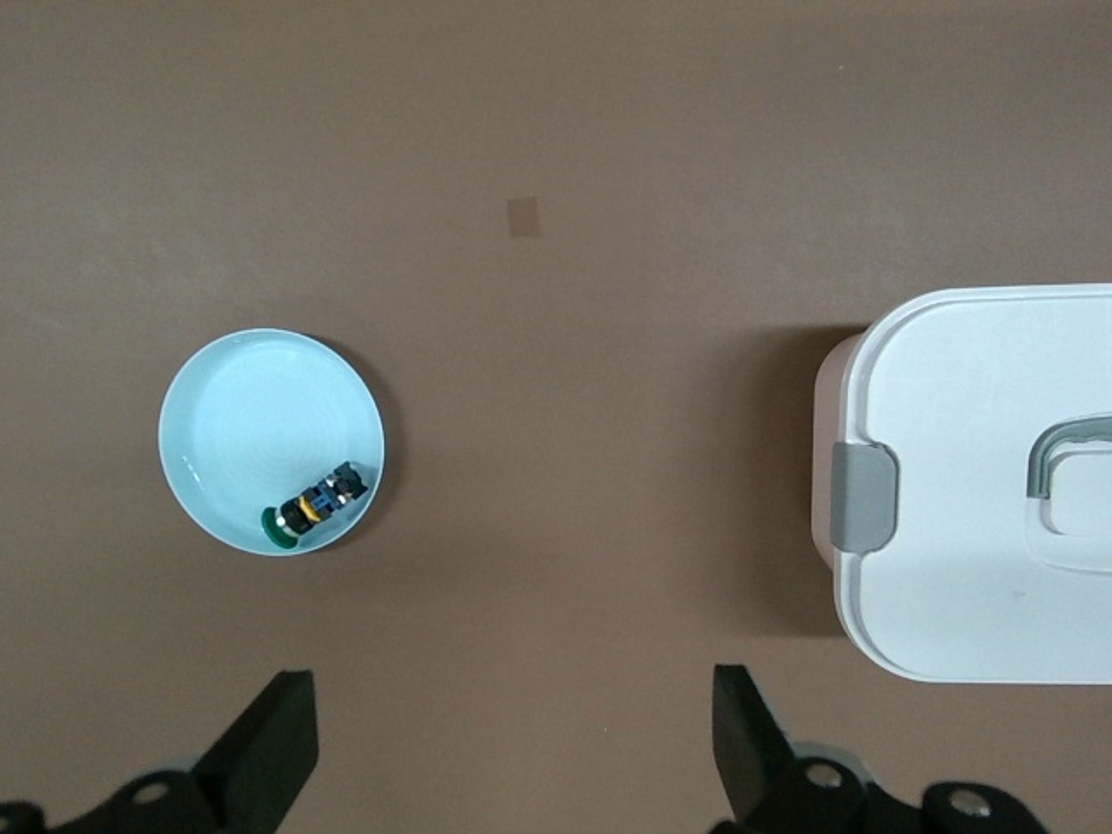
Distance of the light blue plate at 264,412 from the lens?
About 55.4cm

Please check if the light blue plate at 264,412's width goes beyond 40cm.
Nope

